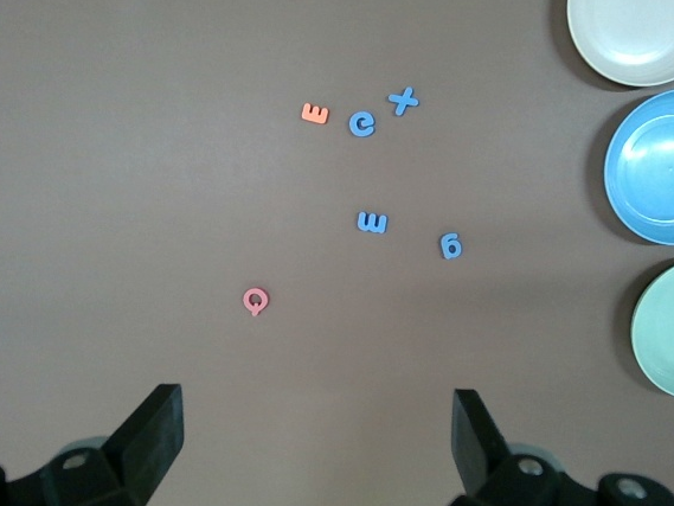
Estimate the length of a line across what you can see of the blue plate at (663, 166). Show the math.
Actual span ≈ 19.0 cm
Opposite edges: (663, 94), (663, 243)
Span in the image = 243 - 94 = 149 px
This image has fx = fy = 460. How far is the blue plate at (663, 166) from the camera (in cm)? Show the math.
Depth = focal length * actual span / span in the image = 460 * 19.0 / 149 = 58.7 cm
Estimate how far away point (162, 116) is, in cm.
60.7
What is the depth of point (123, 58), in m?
0.599
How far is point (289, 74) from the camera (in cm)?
59.8
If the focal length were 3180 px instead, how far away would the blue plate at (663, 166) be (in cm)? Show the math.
Depth = focal length * actual span / span in the image = 3180 * 19.0 / 149 = 405.5 cm
